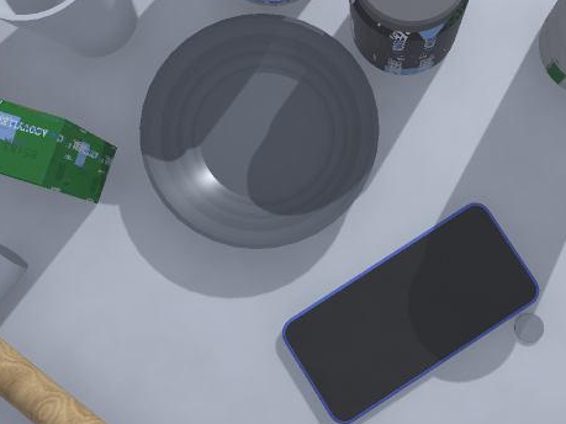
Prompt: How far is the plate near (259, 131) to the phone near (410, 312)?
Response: 14.9cm

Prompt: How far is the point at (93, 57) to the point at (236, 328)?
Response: 20.1cm

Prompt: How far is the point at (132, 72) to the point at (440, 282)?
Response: 24.2cm

